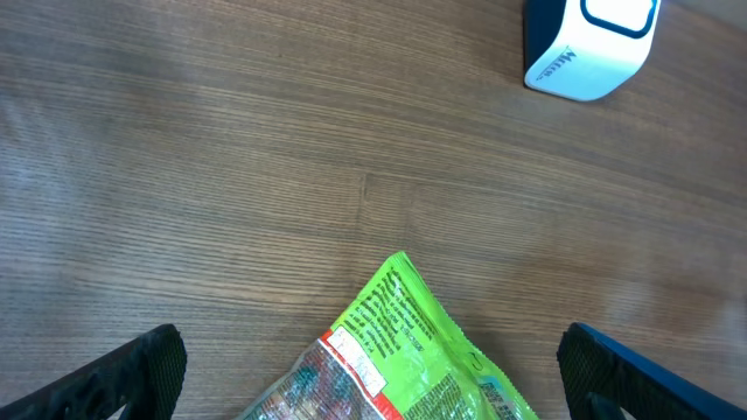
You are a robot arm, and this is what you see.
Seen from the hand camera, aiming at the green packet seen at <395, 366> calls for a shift down.
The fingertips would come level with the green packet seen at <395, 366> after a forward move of 92 mm.
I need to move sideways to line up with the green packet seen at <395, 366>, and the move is 13 mm right.
